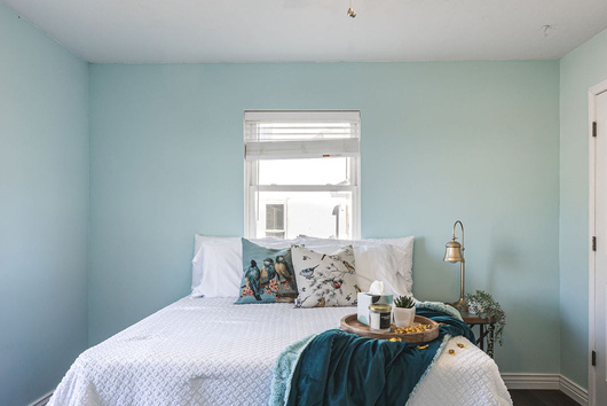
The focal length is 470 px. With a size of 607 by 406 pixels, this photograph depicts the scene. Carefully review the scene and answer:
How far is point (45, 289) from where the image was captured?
3.08 metres

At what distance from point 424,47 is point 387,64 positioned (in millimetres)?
356

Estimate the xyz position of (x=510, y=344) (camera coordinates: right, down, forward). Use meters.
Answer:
(1.58, 1.08, 3.46)

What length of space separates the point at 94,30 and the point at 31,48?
1.28 feet

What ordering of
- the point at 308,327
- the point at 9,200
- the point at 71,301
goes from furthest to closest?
1. the point at 71,301
2. the point at 9,200
3. the point at 308,327

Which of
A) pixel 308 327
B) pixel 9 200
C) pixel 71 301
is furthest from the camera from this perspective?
pixel 71 301

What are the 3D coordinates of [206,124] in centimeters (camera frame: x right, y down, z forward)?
(-74, -59, 369)

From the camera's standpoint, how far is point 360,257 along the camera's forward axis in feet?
10.7

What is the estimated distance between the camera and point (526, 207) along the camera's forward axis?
3.54 metres

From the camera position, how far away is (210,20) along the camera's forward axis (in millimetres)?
2952

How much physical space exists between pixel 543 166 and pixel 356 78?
5.15 ft

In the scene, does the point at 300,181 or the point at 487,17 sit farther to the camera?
the point at 300,181

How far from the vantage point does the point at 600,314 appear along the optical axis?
2983 mm

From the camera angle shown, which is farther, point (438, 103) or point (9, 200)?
point (438, 103)

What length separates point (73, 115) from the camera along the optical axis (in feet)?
11.5

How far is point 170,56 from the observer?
3585mm

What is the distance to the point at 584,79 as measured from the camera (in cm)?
325

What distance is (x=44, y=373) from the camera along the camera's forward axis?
3.04 metres

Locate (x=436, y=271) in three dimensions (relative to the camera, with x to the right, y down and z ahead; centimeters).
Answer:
(102, 53, 353)

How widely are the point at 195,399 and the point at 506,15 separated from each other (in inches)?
107

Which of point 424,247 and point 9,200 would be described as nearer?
point 9,200

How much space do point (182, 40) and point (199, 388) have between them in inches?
94.8

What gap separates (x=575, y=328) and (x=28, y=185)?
378 cm
